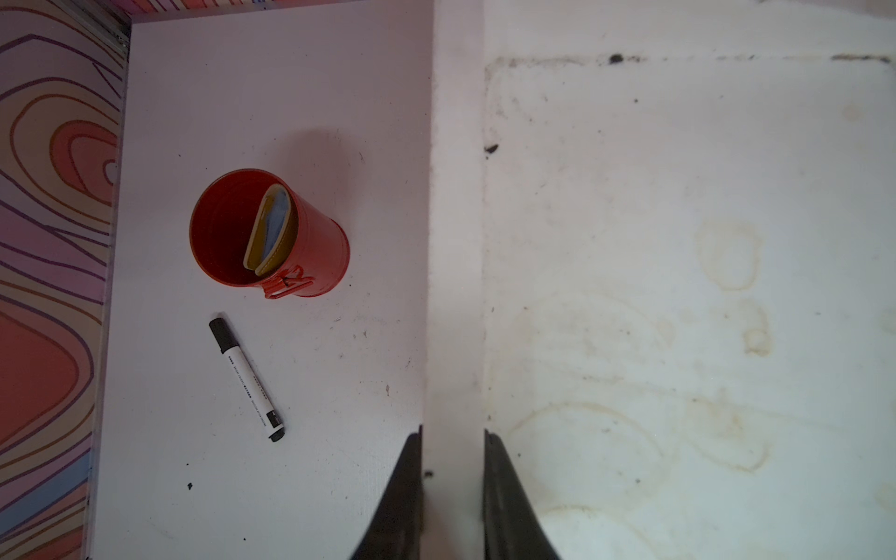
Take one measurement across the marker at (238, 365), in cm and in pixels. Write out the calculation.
True span: about 14.8 cm
Edge pixels: (213, 319), (280, 438)
Apparent span = sqrt((280 - 213)^2 + (438 - 319)^2) = 137 px
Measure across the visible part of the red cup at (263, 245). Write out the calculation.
True span: about 8.8 cm
Edge pixels: (232, 285), (301, 198)
Apparent span = sqrt((301 - 232)^2 + (285 - 198)^2) = 111 px
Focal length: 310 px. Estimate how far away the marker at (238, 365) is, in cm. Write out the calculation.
Distance = focal length * true span / apparent span = 310 * 14.8 / 137 = 33.5 cm
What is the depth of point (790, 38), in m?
0.121
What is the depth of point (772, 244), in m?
0.116
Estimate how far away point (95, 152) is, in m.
0.414
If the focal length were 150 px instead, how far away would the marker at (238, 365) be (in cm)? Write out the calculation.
Distance = focal length * true span / apparent span = 150 * 14.8 / 137 = 16.2 cm
